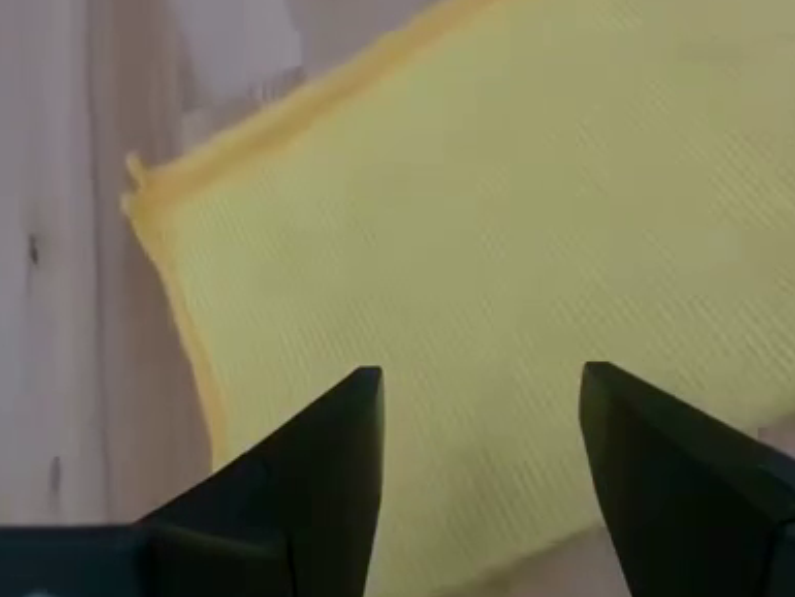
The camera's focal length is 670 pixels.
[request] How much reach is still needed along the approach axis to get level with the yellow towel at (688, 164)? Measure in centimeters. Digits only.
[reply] 6.0
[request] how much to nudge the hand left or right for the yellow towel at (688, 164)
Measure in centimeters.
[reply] 5.3 to the right
